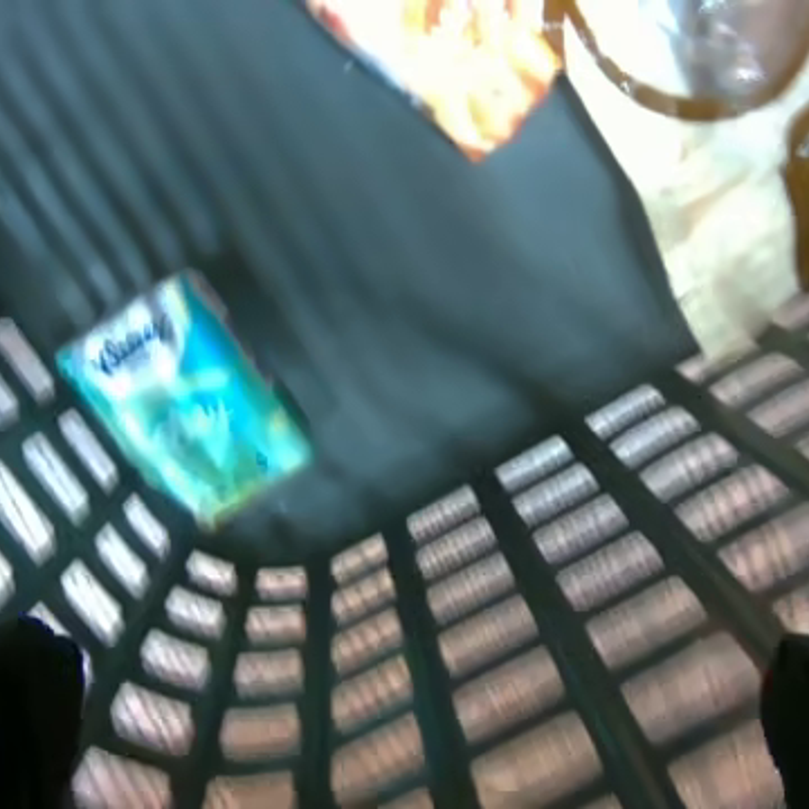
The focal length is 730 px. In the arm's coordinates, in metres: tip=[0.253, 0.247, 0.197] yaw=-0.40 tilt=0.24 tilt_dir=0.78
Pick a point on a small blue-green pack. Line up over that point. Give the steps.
Small blue-green pack: at (160, 371)
Spot straight below the gripper: (367, 388)
Error right in the picture ~ -0.067 m
Error up in the picture ~ 0.012 m
Picture right, in the arm's axes = (cos(yaw), sin(yaw)) = (cos(-0.40), sin(-0.40)) = (0.921, -0.389)
Picture up, in the arm's axes = (-sin(yaw), cos(yaw)) = (0.389, 0.921)
Move = error right * picture right + error up * picture up = -0.067 * (0.921, -0.389) + 0.012 * (0.389, 0.921) = (-0.057, 0.037) m
New position = tip + move = (0.253, 0.247) + (-0.057, 0.037) = (0.196, 0.284) m
Length of the move = sqrt((-0.057)**2 + 0.037**2) = 0.068 m
Lined up before moving (within 0.02 m)? 0.068 >= 0.02, so no
